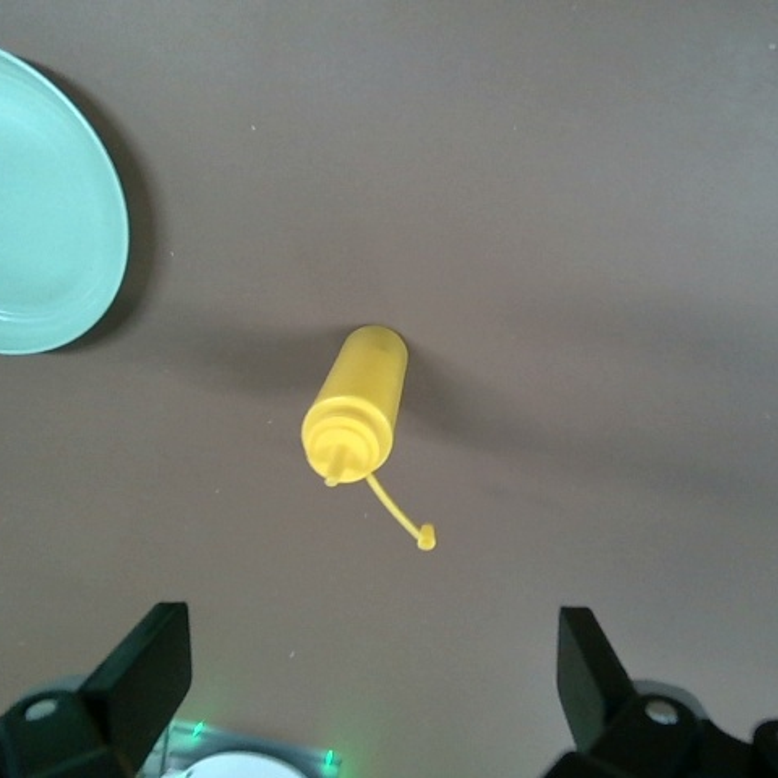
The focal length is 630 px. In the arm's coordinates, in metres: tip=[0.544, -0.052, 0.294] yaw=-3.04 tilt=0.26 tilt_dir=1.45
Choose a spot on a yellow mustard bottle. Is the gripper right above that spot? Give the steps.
Yellow mustard bottle: at (350, 417)
Where the gripper would land: (425, 324)
Offset right in the picture ≈ -0.032 m
Offset up in the picture ≈ -0.010 m
Picture right, in the arm's axes = (cos(yaw), sin(yaw)) = (cos(-3.04), sin(-3.04)) = (-0.995, -0.101)
Picture up, in the arm's axes = (-sin(yaw), cos(yaw)) = (0.101, -0.995)
Move = offset right × picture right + offset up × picture up = -0.032 × (-0.995, -0.101) + (-0.010) × (0.101, -0.995) = (0.031, 0.013) m
New position = tip + move = (0.544, -0.052) + (0.031, 0.013) = (0.575, -0.039) m
Length of the move = √(0.031² + 0.013²) = 0.034 m
Lined up (within 0.02 m)? 0.034 ≥ 0.02, so no
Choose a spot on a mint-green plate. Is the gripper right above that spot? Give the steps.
Mint-green plate: at (13, 206)
Where the gripper would land: (425, 324)
Offset right in the picture ≈ -0.275 m
Offset up in the picture ≈ 0.084 m
Picture right, in the arm's axes = (cos(yaw), sin(yaw)) = (cos(-3.04), sin(-3.04)) = (-0.995, -0.101)
Picture up, in the arm's axes = (-sin(yaw), cos(yaw)) = (0.101, -0.995)
Move = offset right × picture right + offset up × picture up = -0.275 × (-0.995, -0.101) + 0.084 × (0.101, -0.995) = (0.282, -0.056) m
New position = tip + move = (0.544, -0.052) + (0.282, -0.056) = (0.826, -0.108) m
Length of the move = √(0.282² + (-0.056)²) = 0.288 m
Lined up (within 0.02 m)? 0.288 ≥ 0.02, so no
